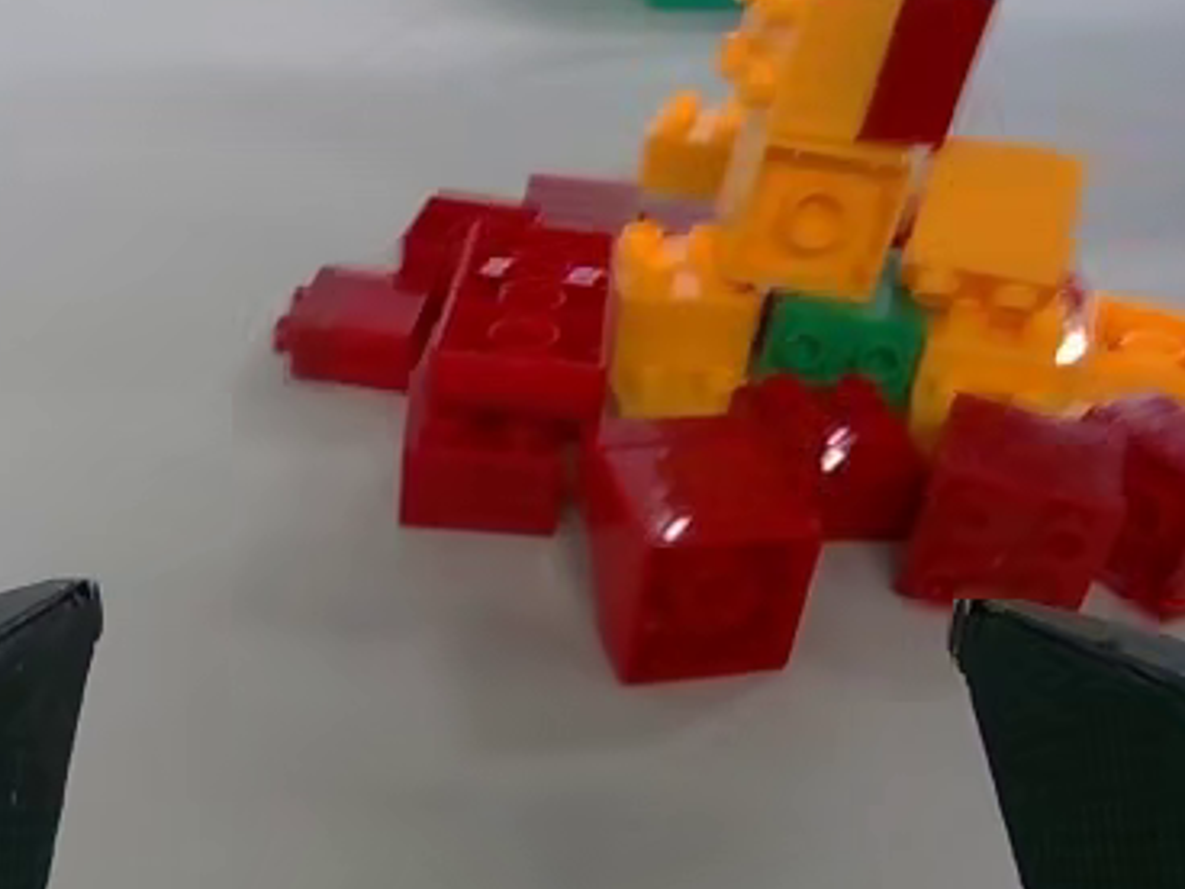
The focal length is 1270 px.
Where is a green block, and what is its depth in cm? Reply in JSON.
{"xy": [819, 339], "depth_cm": 23.4}
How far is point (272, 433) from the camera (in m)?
0.254
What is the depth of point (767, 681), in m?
0.202
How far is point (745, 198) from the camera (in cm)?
22.4
